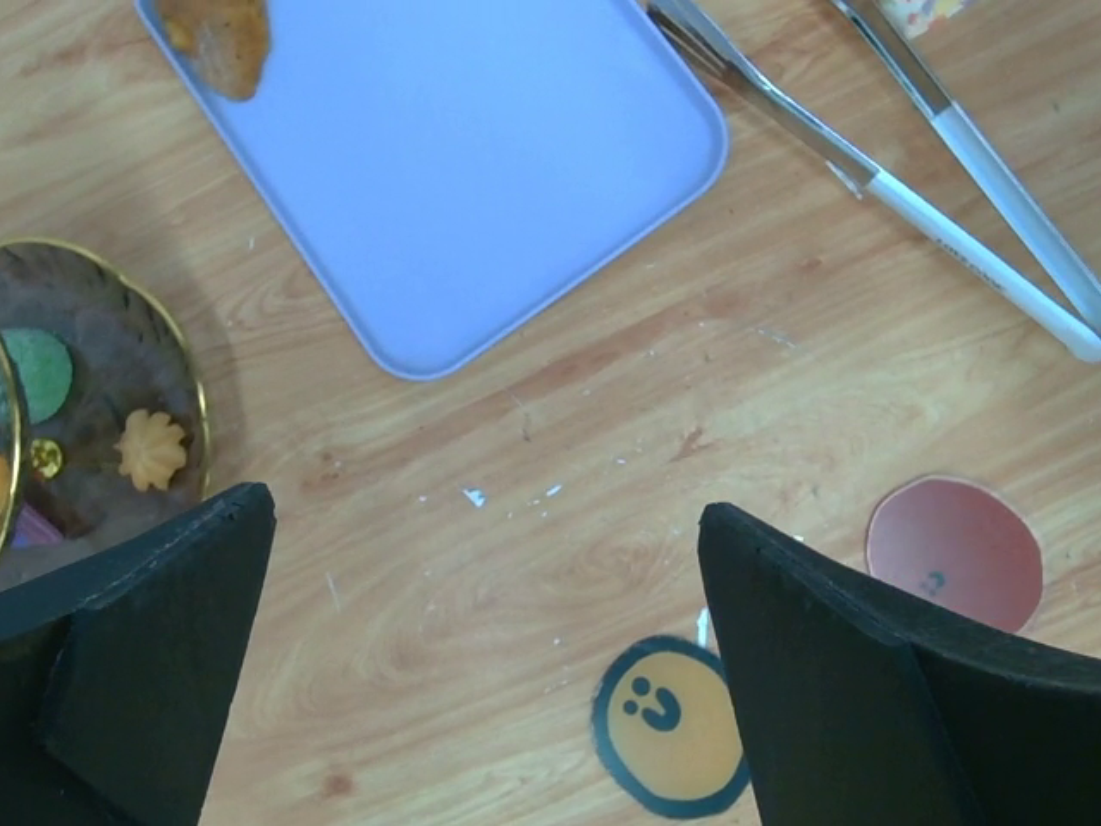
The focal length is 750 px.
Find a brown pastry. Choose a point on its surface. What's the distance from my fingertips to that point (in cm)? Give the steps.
Where the fingertips would meet: at (484, 513), depth ≈ 14.9 cm
Brown pastry: at (229, 67), depth ≈ 41.1 cm
Forward = object depth - fingertip depth = 41.1 - 14.9 = 26.2 cm
Right of the fingertips ≈ -14.4 cm
Down from the fingertips ≈ -21.6 cm
Straight-line distance = √(forward² + right² + down²) = √(26.2² + (-14.4)² + (-21.6)²) = 36.9 cm
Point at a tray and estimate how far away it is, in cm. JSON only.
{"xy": [472, 141], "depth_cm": 40.4}
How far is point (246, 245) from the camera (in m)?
0.421
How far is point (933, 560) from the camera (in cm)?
36.6
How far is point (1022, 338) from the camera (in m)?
0.366
